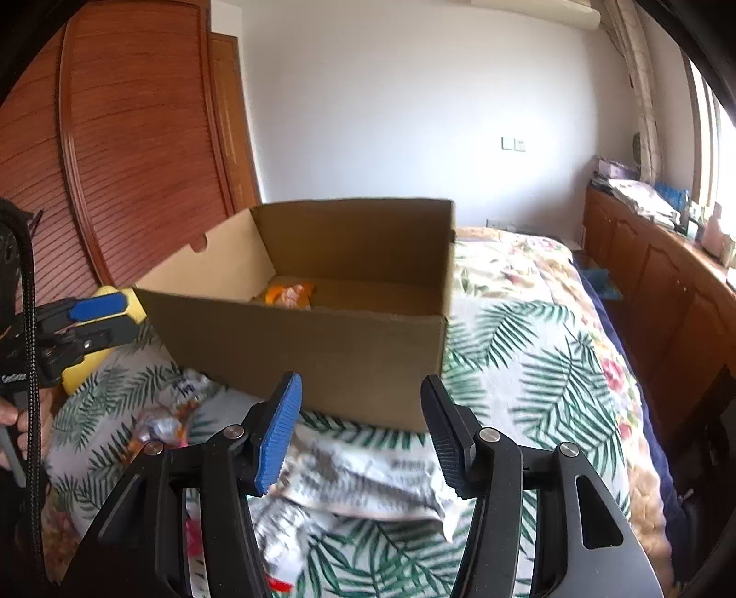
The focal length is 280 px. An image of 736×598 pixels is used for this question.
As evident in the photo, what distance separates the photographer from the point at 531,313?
1.006ft

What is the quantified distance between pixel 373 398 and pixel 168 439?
0.197 metres

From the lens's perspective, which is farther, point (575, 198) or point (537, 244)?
point (575, 198)

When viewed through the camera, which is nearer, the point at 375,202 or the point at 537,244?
the point at 375,202

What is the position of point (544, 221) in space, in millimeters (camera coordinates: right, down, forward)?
(1299, -596, 1642)

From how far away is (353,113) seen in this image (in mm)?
1604

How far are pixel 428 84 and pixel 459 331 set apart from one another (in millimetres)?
1800

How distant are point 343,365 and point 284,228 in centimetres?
28.8

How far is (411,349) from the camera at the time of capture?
0.151 metres

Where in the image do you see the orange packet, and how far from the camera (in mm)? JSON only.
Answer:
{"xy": [289, 295], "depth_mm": 366}

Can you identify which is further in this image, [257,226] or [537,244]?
[537,244]

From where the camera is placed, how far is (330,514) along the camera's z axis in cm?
15.9

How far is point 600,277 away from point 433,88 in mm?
1518

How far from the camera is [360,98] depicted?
1.522 meters

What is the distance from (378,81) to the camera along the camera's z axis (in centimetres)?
141.9

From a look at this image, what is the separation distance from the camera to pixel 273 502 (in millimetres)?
155

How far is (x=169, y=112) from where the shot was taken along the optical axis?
0.698 m

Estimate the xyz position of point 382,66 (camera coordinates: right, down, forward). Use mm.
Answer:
(135, -1543, 1347)

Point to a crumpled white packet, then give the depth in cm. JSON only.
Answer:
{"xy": [368, 483], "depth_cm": 16.4}
